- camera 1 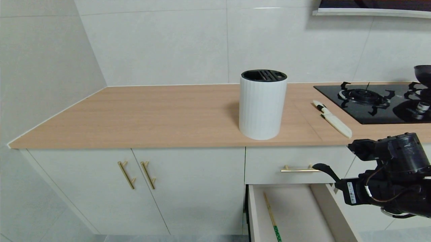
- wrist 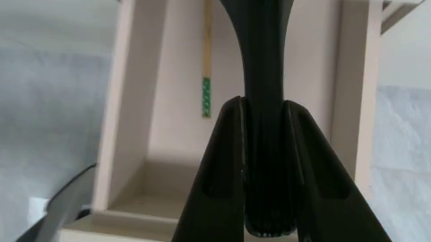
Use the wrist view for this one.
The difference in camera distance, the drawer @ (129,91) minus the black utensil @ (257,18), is 12.2 inches.
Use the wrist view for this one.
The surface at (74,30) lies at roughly 25.5 inches from the camera.
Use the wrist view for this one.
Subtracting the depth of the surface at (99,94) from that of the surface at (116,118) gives -23.6 inches.
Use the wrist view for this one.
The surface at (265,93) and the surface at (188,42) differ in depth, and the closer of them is the surface at (265,93).
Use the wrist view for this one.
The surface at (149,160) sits 21.5 inches from the camera.
